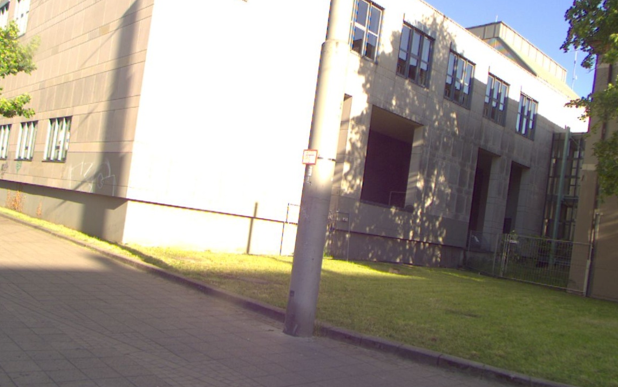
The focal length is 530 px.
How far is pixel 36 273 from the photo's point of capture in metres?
9.20

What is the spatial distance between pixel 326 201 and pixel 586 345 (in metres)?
5.37

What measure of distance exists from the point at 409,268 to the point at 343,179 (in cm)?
487

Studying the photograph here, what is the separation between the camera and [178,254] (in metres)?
14.5

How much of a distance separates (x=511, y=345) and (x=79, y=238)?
12.4 metres

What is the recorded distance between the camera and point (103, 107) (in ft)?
56.1

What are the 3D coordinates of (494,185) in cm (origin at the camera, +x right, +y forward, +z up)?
(1044, 3104, 42)

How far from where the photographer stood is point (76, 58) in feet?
64.0

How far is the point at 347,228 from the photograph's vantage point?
866 inches

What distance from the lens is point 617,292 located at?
2102 cm

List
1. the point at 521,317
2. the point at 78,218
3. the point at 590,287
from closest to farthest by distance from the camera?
the point at 521,317
the point at 78,218
the point at 590,287

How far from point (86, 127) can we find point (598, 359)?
16123 mm

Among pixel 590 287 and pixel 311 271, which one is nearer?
pixel 311 271

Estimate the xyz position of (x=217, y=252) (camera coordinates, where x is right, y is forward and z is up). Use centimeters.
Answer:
(-308, 1761, -191)

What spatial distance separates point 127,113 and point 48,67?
335 inches

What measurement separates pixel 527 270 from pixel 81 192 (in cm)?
2238

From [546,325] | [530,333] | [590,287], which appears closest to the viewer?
[530,333]

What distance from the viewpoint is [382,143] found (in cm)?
3030

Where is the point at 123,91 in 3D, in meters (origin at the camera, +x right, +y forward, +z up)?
(-5.75, 16.17, 3.04)

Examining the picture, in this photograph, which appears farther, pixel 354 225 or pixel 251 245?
pixel 354 225

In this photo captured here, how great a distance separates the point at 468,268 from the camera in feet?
93.8

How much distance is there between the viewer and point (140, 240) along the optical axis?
51.2 feet

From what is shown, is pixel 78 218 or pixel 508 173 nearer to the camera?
pixel 78 218
